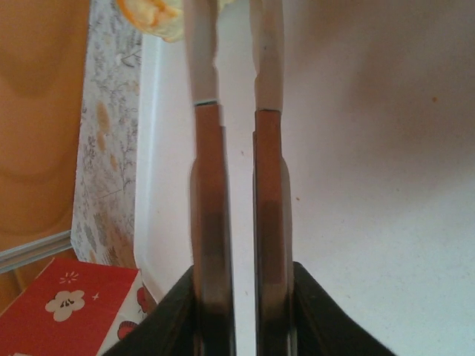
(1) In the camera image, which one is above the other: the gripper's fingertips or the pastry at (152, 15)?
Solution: The pastry at (152, 15).
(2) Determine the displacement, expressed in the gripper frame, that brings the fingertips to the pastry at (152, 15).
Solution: Left 48 mm, up 82 mm, forward 105 mm.
